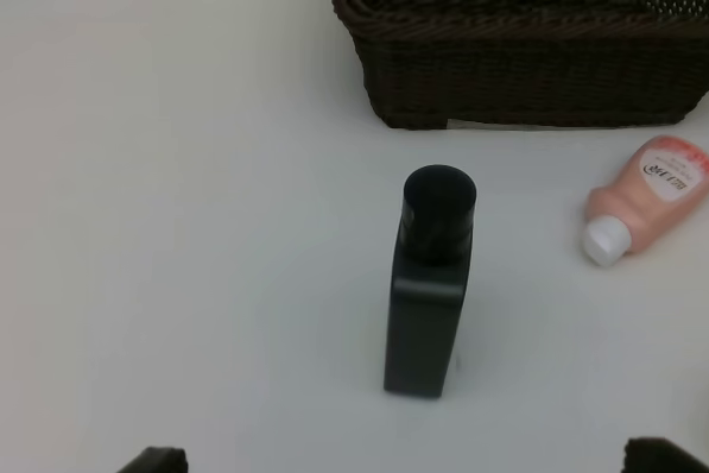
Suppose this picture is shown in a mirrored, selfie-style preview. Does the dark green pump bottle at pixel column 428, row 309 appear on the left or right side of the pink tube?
Right.
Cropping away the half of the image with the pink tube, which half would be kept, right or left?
Left.
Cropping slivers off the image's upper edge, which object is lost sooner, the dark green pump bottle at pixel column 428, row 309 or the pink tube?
The pink tube.
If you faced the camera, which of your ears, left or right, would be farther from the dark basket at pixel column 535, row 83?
Right.
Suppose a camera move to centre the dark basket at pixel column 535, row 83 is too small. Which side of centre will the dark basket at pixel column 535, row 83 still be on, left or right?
Right.
